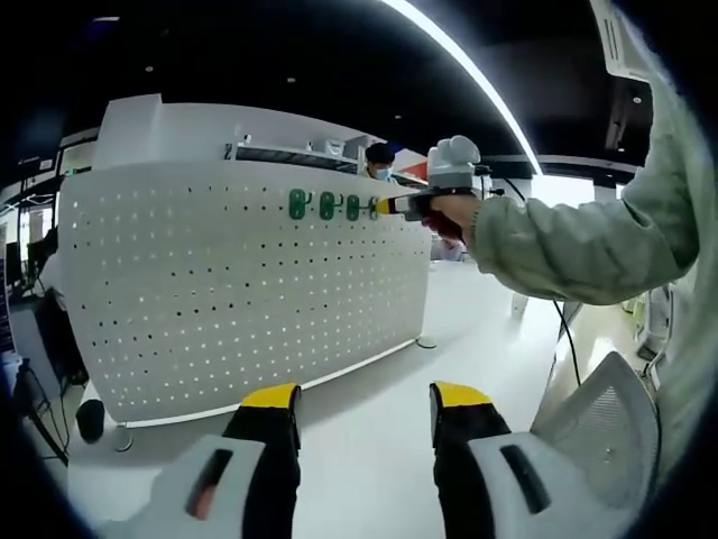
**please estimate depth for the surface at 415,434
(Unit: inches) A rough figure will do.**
11 inches

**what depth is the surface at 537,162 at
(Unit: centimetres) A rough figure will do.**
339 centimetres

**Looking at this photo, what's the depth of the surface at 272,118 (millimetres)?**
2372 millimetres

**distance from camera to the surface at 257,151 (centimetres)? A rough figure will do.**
198 centimetres

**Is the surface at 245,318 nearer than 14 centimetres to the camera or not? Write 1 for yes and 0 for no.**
0

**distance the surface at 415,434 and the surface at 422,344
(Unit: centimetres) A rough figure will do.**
30 centimetres

